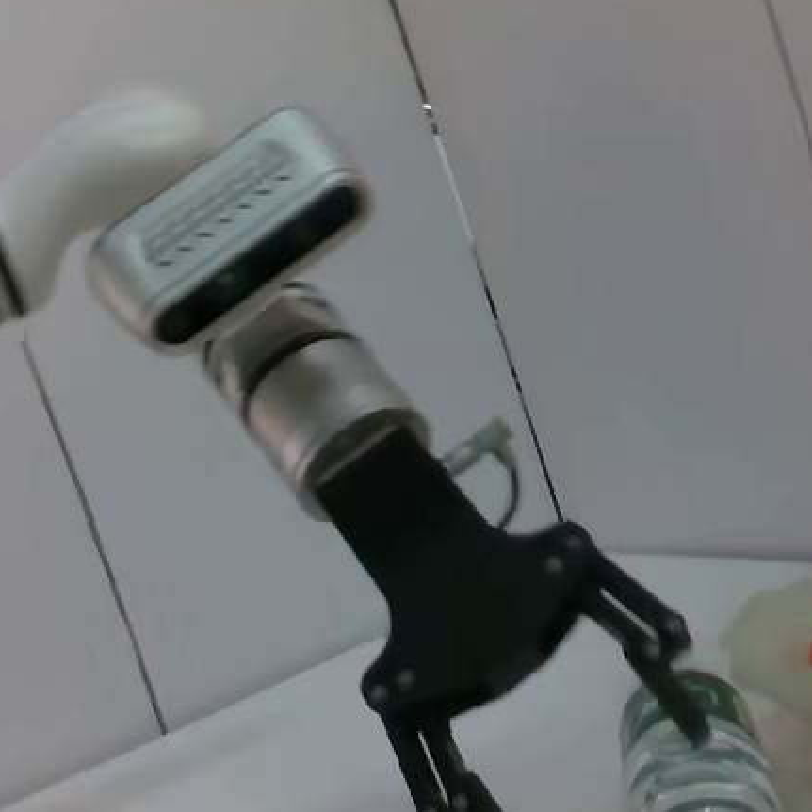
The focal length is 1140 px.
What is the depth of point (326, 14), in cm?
99.2
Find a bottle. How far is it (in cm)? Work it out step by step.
Pixel: (703, 807)
Edge pixels: (625, 789), (771, 769)
Size in pixels = √((771 - 625)² + (789 - 769)²) = 147 px
True size ≈ 5.6 cm
Depth = focal length × true size / size in pixels = 1140 × 5.6 / 147 = 43.4 cm
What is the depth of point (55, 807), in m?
0.807
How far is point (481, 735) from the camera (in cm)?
68.4
